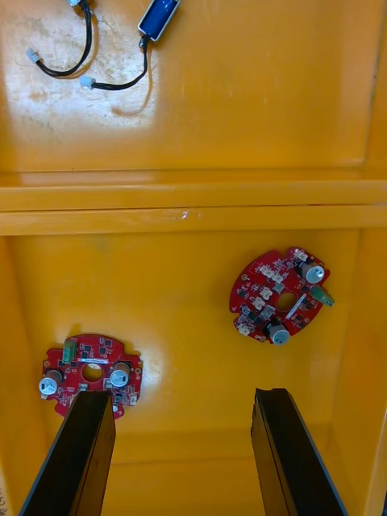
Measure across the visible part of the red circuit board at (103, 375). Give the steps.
Physical span ≈ 9.1 cm
Edges: (43, 373), (141, 377)
Apparent span = √((141 - 43)² + (377 - 373)²) = 98 px
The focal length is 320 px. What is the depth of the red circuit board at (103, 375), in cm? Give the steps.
Depth = focal length × physical span / apparent span = 320 × 9.1 / 98 = 29.7 cm
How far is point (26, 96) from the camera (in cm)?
23.2
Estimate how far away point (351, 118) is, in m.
0.245
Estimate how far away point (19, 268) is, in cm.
26.9
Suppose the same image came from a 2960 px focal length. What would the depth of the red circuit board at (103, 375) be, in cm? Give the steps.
Depth = focal length × physical span / apparent span = 2960 × 9.1 / 98 = 274.9 cm
